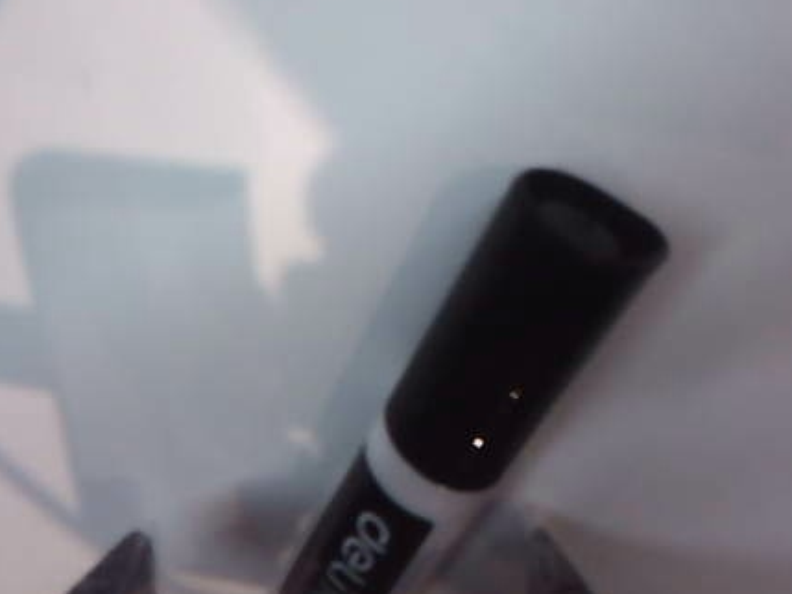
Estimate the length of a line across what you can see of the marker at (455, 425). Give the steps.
Actual size ~ 1.4 cm
Endpoints: (399, 384), (508, 463)
Size in the image = sqrt((508 - 399)**2 + (463 - 384)**2) = 135 px
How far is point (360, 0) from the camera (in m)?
0.082
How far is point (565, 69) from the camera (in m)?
0.080
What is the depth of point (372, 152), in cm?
8.8
